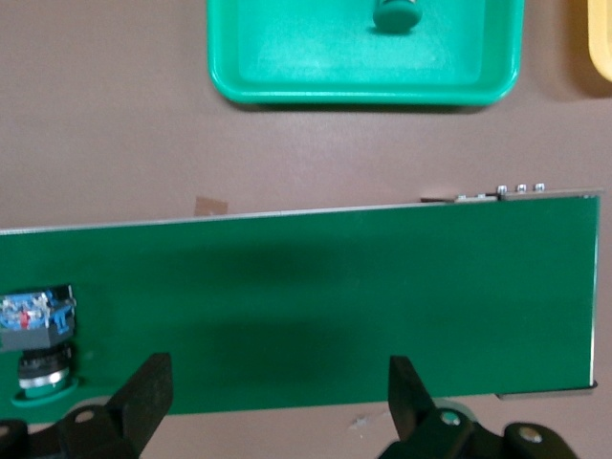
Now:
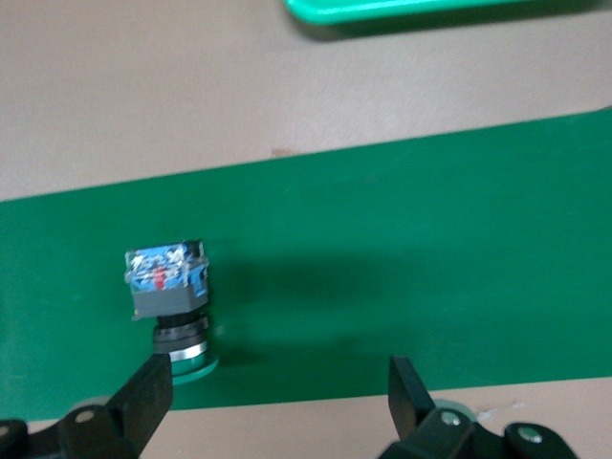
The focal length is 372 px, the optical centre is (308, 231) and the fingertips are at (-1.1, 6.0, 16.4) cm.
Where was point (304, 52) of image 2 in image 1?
[228, 118]
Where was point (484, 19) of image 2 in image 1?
[378, 109]
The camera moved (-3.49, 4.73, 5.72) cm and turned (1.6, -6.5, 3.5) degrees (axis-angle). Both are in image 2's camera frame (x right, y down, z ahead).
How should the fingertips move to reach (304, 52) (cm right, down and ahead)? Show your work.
Match in image 1: (228, 118)
Lens distortion: small
With the camera's turn undone = (228, 118) rotated by (-1.6, 6.5, -3.5) degrees = (265, 135)
Shift in y = 135 - 52 = 83 px
Pixels from centre = 135 - 231 = -96 px
Depth = (focal length · move down - pixels from centre · move ahead) / shift = (372 · 4.73 - (-96) · 5.72) / 83 = (1759.56 - (-549.12)) / 83 = 2308.68 / 83 = 27.8 cm
Right of the camera = (x - centre x) · depth / focal length = (304 - 308) · 27.8 / 372 = -0.3 cm
Down from the camera = (y - centre y) · depth / focal length = (52 - 231) · 27.8 / 372 = -13.4 cm
From the fingertips = (right, down, depth) - fingertips = (-0.3, -13.4, 27.8) - (-1.1, 6.0, 16.4) = (0.8, -19.4, 11.4) cm
Between the fingers? no
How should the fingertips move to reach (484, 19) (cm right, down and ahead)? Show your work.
Match in image 1: (378, 109)
Lens distortion: small
With the camera's turn undone = (378, 109) rotated by (-1.6, 6.5, -3.5) degrees = (414, 112)
Shift in y = 112 - 19 = 93 px
Pixels from centre = 112 - 231 = -119 px
Depth = (focal length · move down - pixels from centre · move ahead) / shift = (372 · 4.73 - (-119) · 5.72) / 93 = (1759.56 - (-680.68)) / 93 = 2440.24 / 93 = 26.2 cm
Right of the camera ≈ 12.6 cm
Down from the camera ≈ -15.1 cm
From the fingertips = (right, down, depth) - fingertips = (12.6, -15.1, 26.2) - (-1.1, 6.0, 16.4) = (13.7, -21.1, 9.8) cm
Between the fingers? no
